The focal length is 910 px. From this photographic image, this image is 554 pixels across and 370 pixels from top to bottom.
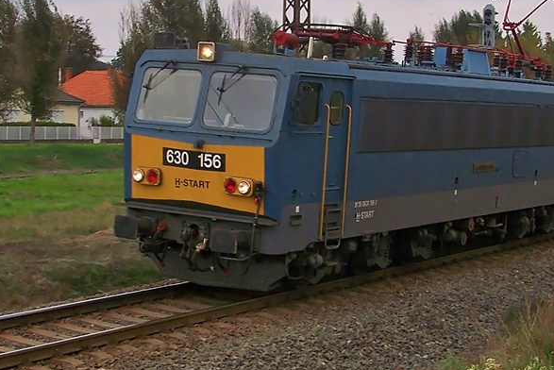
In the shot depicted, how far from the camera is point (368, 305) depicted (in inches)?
467

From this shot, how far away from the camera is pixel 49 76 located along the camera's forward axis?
116 ft

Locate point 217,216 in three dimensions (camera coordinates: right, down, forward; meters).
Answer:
(-0.71, 0.38, 10.98)

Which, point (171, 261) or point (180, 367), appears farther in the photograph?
point (171, 261)

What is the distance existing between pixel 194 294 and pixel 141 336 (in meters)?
2.24

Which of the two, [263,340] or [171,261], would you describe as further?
[171,261]

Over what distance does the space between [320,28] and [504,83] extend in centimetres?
339

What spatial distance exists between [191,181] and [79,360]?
2966mm

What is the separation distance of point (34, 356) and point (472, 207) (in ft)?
27.8

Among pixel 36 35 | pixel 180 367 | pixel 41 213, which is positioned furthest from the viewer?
pixel 36 35

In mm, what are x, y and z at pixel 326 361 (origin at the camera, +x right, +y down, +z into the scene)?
(512, 1821, 9469)

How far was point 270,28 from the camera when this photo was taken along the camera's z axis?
4195 centimetres

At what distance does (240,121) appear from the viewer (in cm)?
1104

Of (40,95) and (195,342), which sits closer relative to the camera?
(195,342)

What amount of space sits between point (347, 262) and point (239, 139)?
3.21 meters

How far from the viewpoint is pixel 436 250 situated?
15.7 meters

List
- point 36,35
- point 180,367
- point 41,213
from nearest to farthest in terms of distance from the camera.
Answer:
point 180,367 < point 41,213 < point 36,35

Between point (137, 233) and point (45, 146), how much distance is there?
2963 cm

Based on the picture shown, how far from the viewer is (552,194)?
58.6ft

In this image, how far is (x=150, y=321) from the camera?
10.2 m

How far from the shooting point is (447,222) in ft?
49.1

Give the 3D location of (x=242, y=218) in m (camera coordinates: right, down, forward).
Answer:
(-0.41, 0.39, 10.79)

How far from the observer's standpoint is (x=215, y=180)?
11.0 m
